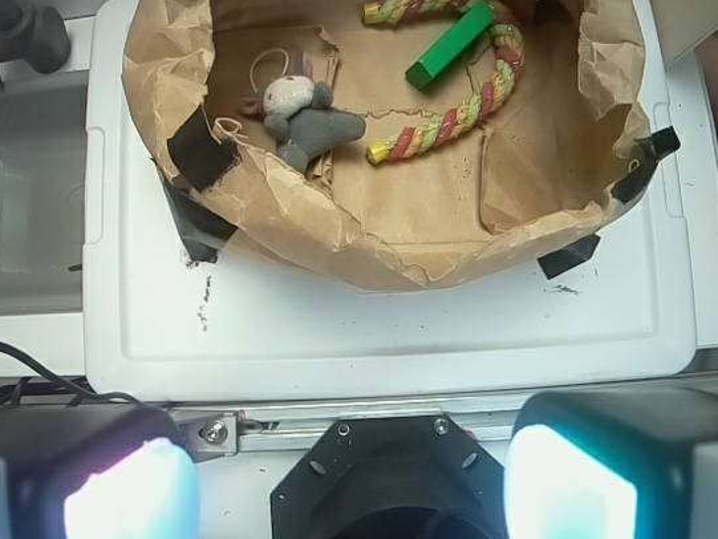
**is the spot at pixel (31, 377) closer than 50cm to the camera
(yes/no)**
Yes

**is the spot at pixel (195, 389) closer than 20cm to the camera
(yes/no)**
No

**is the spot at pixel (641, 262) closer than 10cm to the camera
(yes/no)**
No

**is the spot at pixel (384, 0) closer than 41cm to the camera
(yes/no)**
Yes

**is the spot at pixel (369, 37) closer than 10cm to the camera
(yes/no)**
No

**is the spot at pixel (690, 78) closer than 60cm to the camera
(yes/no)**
Yes

